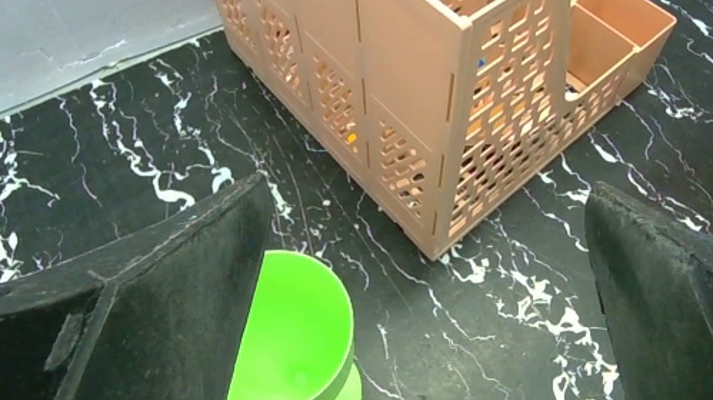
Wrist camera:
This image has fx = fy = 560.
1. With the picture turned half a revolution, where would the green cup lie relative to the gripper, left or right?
right
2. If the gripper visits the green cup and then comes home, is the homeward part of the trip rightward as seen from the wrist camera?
yes
